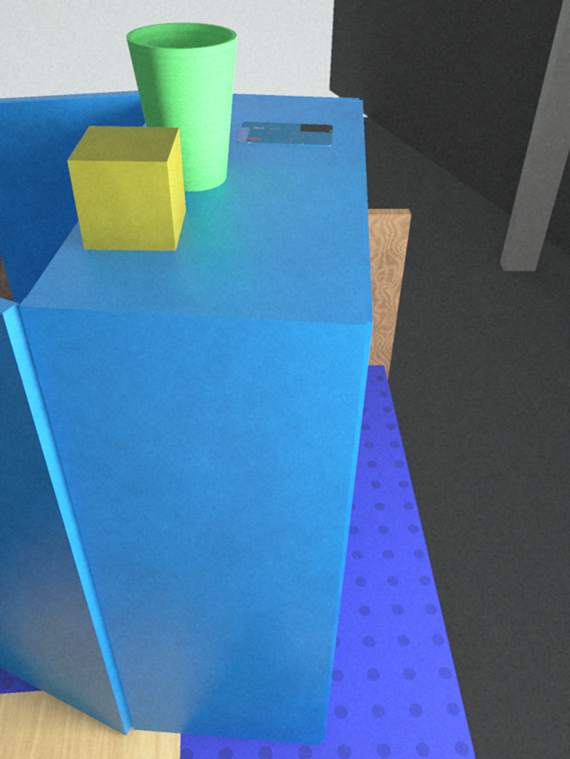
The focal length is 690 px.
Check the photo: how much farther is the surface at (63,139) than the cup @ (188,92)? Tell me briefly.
My estimate is 252 millimetres.
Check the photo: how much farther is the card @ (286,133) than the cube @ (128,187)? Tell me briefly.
My estimate is 201 millimetres.
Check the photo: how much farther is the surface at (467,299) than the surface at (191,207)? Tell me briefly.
My estimate is 2266 millimetres.
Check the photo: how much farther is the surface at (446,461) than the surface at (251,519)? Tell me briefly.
My estimate is 1559 millimetres.
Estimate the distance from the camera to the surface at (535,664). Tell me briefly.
Its depth is about 1575 millimetres.
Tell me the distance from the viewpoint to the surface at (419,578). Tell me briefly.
Around 914 millimetres.
